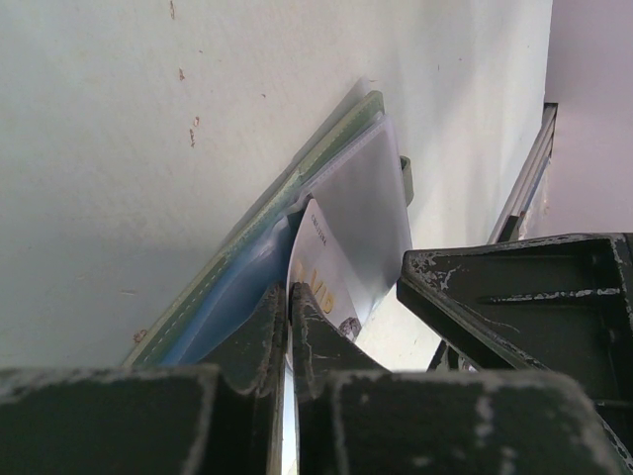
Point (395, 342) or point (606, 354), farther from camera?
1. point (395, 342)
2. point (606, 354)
1
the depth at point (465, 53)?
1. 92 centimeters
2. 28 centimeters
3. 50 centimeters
2
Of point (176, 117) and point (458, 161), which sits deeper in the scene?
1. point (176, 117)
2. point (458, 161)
2
